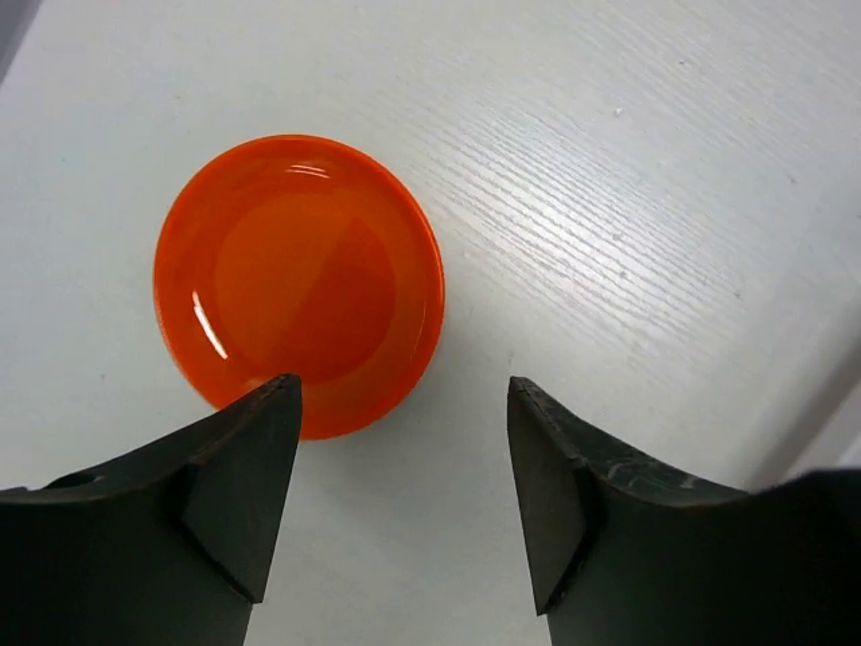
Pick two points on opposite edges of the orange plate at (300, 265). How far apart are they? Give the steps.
True size ≈ 15.3 cm
Opposite edges: (162, 233), (439, 333)
Size in the image = √((439 - 162)² + (333 - 233)²) = 294 px
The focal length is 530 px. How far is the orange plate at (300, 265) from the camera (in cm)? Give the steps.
Distance = focal length × true size / size in the image = 530 × 15.3 / 294 = 27.6 cm
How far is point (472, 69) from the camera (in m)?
0.267
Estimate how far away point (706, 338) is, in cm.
26.9
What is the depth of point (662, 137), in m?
0.260
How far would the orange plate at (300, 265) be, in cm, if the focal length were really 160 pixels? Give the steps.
Distance = focal length × true size / size in the image = 160 × 15.3 / 294 = 8.3 cm
